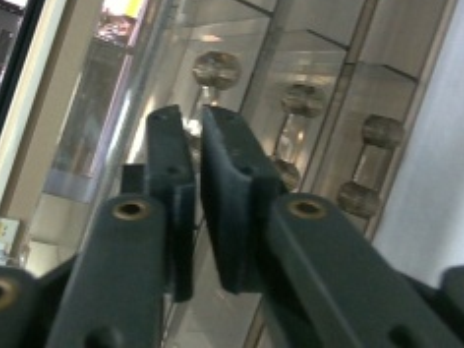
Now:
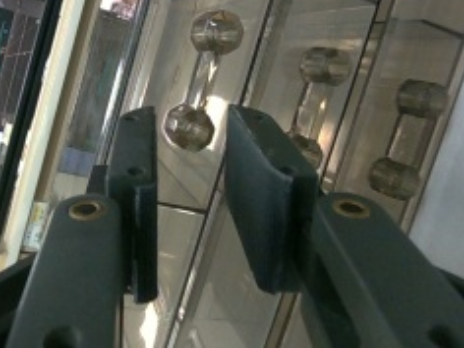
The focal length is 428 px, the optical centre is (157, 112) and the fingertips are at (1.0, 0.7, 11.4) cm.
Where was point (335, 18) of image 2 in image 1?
[312, 58]
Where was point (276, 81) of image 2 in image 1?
[261, 111]
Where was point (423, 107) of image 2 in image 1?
[383, 139]
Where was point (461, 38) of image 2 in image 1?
[415, 81]
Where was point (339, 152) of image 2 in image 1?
[312, 176]
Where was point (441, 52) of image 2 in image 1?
[399, 92]
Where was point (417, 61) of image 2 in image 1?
[379, 100]
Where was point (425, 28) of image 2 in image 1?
[386, 72]
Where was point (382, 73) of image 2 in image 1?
[350, 108]
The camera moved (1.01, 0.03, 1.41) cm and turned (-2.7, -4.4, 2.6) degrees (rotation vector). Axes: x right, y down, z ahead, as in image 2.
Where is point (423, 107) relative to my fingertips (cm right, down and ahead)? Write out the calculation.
In image 1: (383, 139)
Lens distortion: small
Without the rotation = (383, 139) rotated by (2.7, 4.4, -2.6) degrees = (427, 108)
Parallax in x = 427 - 423 = 4 px, too small to triangulate
Estimated depth ≈ 12.2 cm
Right of the camera = (x - centre x) × depth / focal length = (423 - 157) × 12.2 / 428 = 7.6 cm
Down from the camera = (y - centre y) × depth / focal length = (107 - 112) × 12.2 / 428 = -0.1 cm
From the fingertips = (right, down, depth) - fingertips = (7.6, -0.1, 12.2) - (1.0, 0.7, 11.4) = (6.6, -0.8, 0.8) cm
If I closed now, would that point be between the fingertips? no
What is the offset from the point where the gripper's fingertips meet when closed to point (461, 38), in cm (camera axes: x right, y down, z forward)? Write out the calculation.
In image 1: (415, 81)
Lens distortion: small
Without the rotation = (415, 81) rotated by (2.7, 4.4, -2.6) degrees = (461, 45)
Parallax in y = 45 - 38 = 7 px, too small to triangulate
Estimated depth ≈ 13.1 cm
Right of the camera = (x - centre x) × depth / focal length = (461 - 157) × 13.1 / 428 = 9.3 cm
Down from the camera = (y - centre y) × depth / focal length = (38 - 112) × 13.1 / 428 = -2.3 cm
From the fingertips = (right, down, depth) - fingertips = (9.3, -2.3, 13.1) - (1.0, 0.7, 11.4) = (8.3, -3.0, 1.7) cm
If I closed now, would that point be between the fingertips? no
